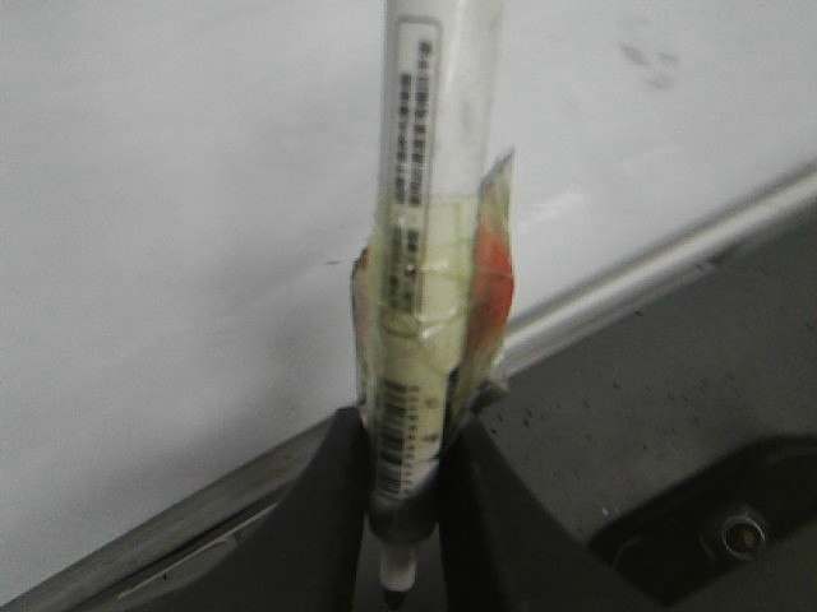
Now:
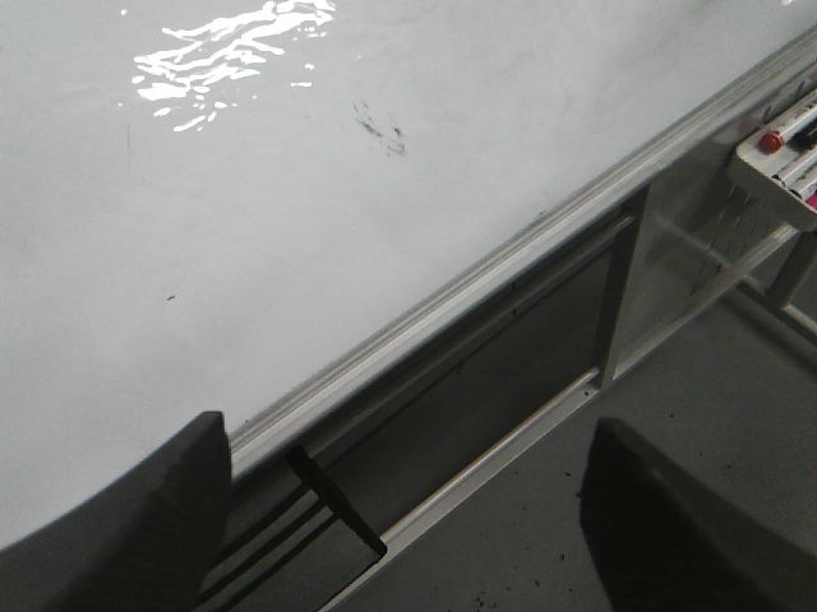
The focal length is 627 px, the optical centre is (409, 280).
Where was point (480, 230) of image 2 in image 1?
[713, 178]
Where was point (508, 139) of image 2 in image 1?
[792, 60]
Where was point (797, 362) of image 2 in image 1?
out of view
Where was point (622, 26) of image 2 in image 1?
out of view
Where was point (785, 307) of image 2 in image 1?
out of view
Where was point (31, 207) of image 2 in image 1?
[169, 164]
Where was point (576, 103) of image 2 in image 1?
out of view
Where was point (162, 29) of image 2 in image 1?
out of view
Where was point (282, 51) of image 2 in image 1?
out of view
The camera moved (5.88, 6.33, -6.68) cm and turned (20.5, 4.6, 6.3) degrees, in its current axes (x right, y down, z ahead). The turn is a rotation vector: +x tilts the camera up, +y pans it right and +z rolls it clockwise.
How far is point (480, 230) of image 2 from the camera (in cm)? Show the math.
Match in image 1: (713, 178)
Lens distortion: small
Without the rotation = (713, 178) rotated by (-20.5, -4.6, -6.3) degrees = (652, 375)
Parallax in x = 652 - 480 = 172 px
Pixels from centre = 652 - 409 = 243 px
Depth = (focal length * move right - pixels from centre * move ahead) / parallax = (627 * 5.88 - 243 * (-6.68)) / 172 = (3686.76 - (-1623.24)) / 172 = 5310 / 172 = 30.9 cm
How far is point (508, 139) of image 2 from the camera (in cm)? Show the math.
Match in image 1: (792, 60)
Lens distortion: small
Without the rotation = (792, 60) rotated by (-20.5, -4.6, -6.3) degrees = (692, 263)
Parallax in x = 692 - 508 = 184 px
Pixels from centre = 692 - 409 = 283 px
Depth = (focal length * move right - pixels from centre * move ahead) / parallax = (627 * 5.88 - 283 * (-6.68)) / 184 = (3686.76 - (-1890.44)) / 184 = 5577.2 / 184 = 30.3 cm
